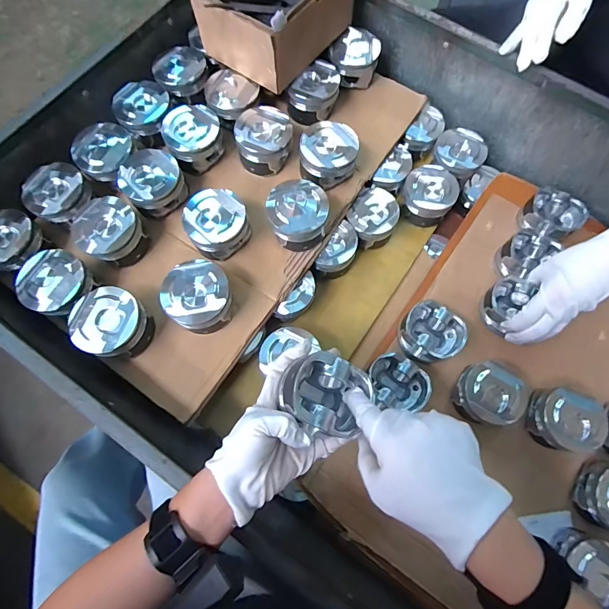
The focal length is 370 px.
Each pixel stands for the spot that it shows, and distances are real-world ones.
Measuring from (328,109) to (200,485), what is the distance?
0.564 metres

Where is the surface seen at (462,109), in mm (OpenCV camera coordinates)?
(280, -345, 646)

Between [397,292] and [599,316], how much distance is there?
321 mm

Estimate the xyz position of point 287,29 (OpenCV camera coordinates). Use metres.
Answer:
(-0.023, -0.363, 0.481)

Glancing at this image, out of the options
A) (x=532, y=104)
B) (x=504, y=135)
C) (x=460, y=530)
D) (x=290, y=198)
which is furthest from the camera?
(x=504, y=135)

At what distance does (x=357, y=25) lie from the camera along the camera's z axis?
613 millimetres

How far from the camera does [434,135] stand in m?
0.625

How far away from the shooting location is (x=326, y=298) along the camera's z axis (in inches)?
22.85

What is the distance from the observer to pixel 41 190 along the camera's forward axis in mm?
504

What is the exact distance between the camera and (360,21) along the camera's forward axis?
61.0cm

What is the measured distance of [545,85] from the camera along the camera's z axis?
53.6 cm

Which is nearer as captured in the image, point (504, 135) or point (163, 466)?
point (163, 466)

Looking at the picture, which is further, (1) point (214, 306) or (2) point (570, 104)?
(2) point (570, 104)

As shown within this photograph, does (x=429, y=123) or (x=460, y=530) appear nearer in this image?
(x=460, y=530)

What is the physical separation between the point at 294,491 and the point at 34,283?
1.452 feet

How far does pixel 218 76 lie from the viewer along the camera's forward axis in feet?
1.915

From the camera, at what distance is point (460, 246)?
24.16 inches

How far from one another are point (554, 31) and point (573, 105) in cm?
10.4

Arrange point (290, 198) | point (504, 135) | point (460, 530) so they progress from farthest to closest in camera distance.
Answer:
point (504, 135) → point (290, 198) → point (460, 530)

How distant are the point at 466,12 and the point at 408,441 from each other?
0.864m

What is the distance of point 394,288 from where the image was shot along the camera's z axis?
0.585m

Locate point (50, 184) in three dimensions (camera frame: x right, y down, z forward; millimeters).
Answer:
(-351, -166, 504)

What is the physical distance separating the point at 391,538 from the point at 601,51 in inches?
32.39
